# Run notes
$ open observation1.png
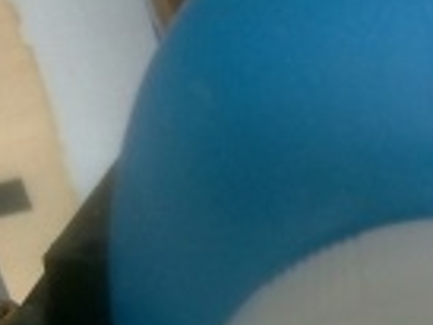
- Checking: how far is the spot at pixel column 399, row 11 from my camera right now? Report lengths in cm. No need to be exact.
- 8 cm
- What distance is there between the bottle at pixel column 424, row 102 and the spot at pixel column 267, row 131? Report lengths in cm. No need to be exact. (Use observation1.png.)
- 2 cm
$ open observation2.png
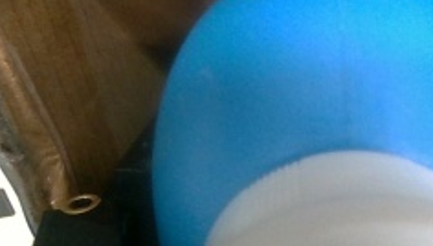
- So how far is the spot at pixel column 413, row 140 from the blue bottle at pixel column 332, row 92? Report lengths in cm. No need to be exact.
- 2 cm
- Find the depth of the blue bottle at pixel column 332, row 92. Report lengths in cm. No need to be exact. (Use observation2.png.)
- 7 cm
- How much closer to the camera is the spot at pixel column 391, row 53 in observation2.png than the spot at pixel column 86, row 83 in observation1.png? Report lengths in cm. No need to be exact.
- 34 cm
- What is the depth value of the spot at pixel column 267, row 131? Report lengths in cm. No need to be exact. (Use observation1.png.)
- 8 cm
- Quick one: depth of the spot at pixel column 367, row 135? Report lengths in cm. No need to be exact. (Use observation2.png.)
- 7 cm
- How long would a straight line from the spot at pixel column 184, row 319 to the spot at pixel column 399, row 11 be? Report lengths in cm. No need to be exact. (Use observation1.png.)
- 5 cm
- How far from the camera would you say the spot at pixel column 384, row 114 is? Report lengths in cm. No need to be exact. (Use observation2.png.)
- 7 cm
